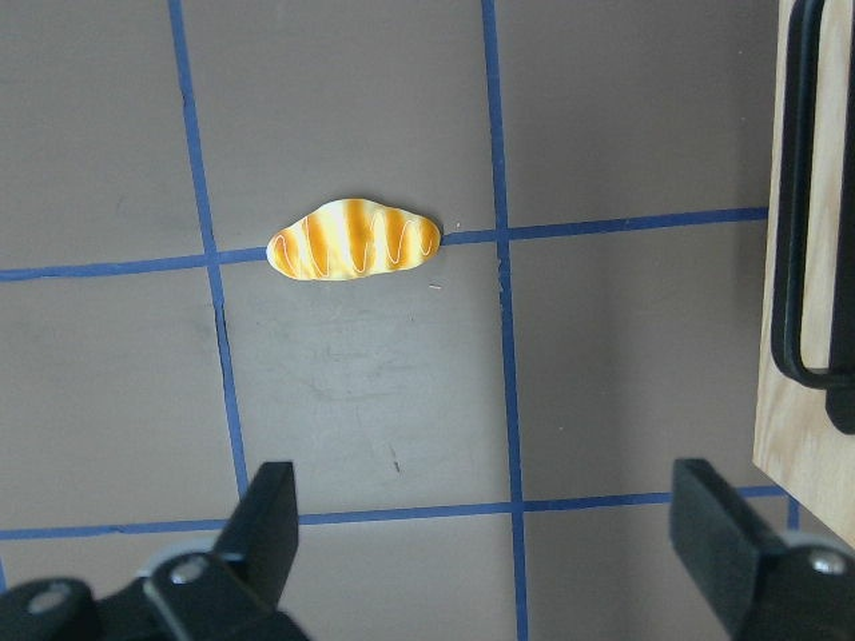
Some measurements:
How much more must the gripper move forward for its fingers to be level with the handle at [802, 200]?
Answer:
Counting only the direction the gripper points, the handle at [802, 200] is ahead of the jaw tips by 0.123 meters.
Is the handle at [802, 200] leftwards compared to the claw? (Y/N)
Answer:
N
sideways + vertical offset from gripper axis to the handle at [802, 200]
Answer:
Aligning the claw with the handle at [802, 200] in the gripper's own frame takes 0.139 meters right and 0.065 meters up.
